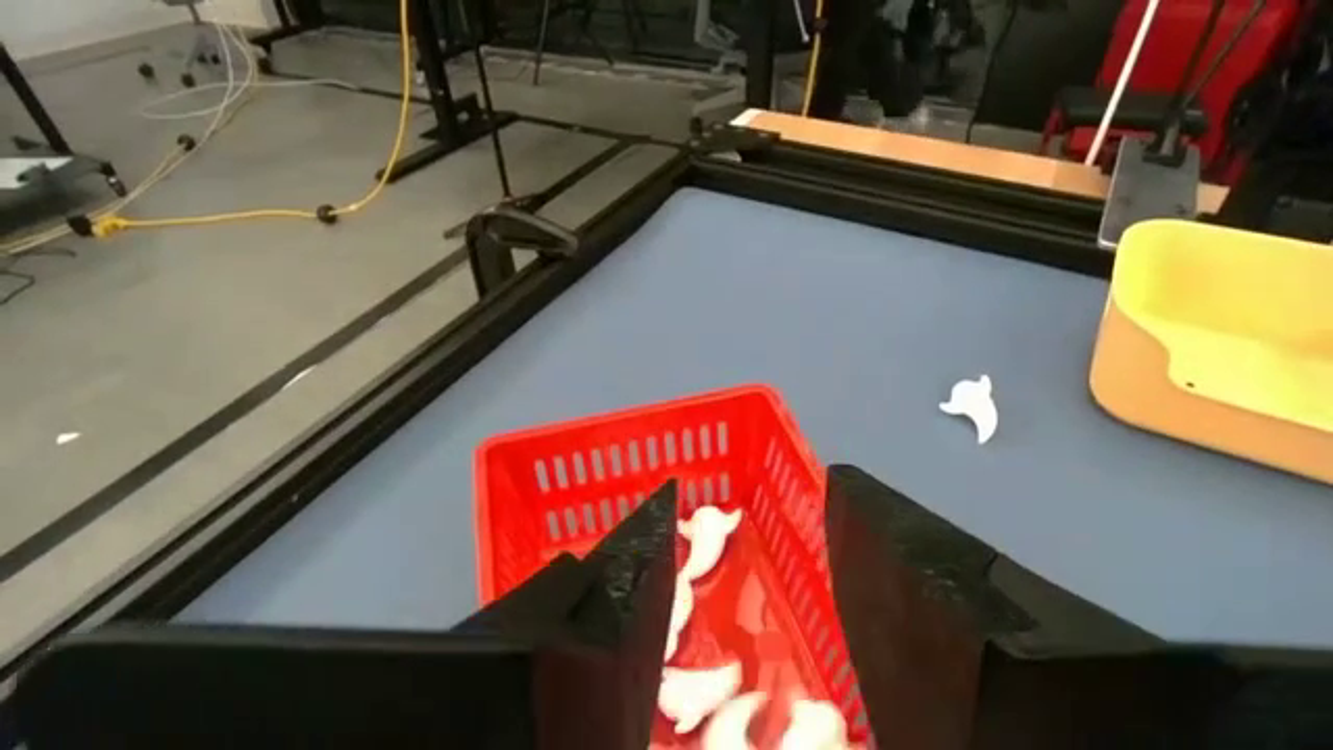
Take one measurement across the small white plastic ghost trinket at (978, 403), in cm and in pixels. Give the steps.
True size ≈ 2.5 cm
Endpoints: (956, 384), (996, 420)
Size in pixels = sqrt((996 - 956)^2 + (420 - 384)^2) = 54 px
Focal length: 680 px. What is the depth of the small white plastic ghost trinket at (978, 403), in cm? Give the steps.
Depth = focal length * true size / size in pixels = 680 * 2.5 / 54 = 31.5 cm
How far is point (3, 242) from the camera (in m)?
2.195
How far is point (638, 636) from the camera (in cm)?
7.0
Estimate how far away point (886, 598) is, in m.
0.078
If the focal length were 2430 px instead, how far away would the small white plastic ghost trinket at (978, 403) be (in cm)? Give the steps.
Depth = focal length * true size / size in pixels = 2430 * 2.5 / 54 = 112.5 cm
